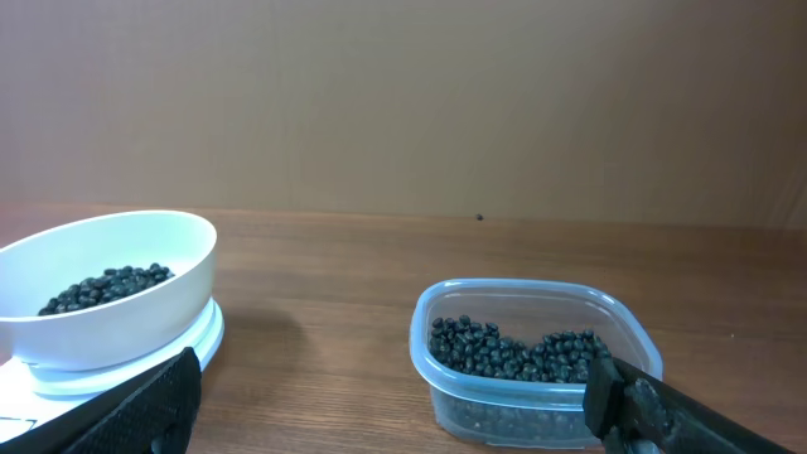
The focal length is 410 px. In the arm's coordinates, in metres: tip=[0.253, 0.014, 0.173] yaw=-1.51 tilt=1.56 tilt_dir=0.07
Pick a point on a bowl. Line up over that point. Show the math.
Bowl: at (93, 338)
Spot straight below the gripper: below the picture
Error right in the picture ≈ -0.200 m
Error up in the picture ≈ 0.135 m
Picture right, in the arm's axes = (cos(yaw), sin(yaw)) = (cos(-1.51), sin(-1.51)) = (0.061, -0.998)
Picture up, in the arm's axes = (-sin(yaw), cos(yaw)) = (0.998, 0.061)
Move = error right × picture right + error up × picture up = -0.200 × (0.061, -0.998) + 0.135 × (0.998, 0.061) = (0.123, 0.208) m
Target = tip + move = (0.253, 0.014) + (0.123, 0.208) = (0.376, 0.222) m
Distance to move = √(0.123² + 0.208²) = 0.242 m
Lined up before moving (within 0.02 m)? 0.242 ≥ 0.02, so no
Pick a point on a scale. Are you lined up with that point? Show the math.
Scale: at (43, 392)
Spot straight below the gripper: below the picture
Error right in the picture ≈ -0.249 m
Error up in the picture ≈ 0.133 m
Picture right, in the arm's axes = (cos(yaw), sin(yaw)) = (cos(-1.51), sin(-1.51)) = (0.061, -0.998)
Picture up, in the arm's axes = (-sin(yaw), cos(yaw)) = (0.998, 0.061)
Move = error right × picture right + error up × picture up = -0.249 × (0.061, -0.998) + 0.133 × (0.998, 0.061) = (0.118, 0.257) m
Target = tip + move = (0.253, 0.014) + (0.118, 0.257) = (0.371, 0.271) m
Distance to move = √(0.118² + 0.257²) = 0.283 m
Lined up (within 0.02 m)? 0.283 ≥ 0.02, so no
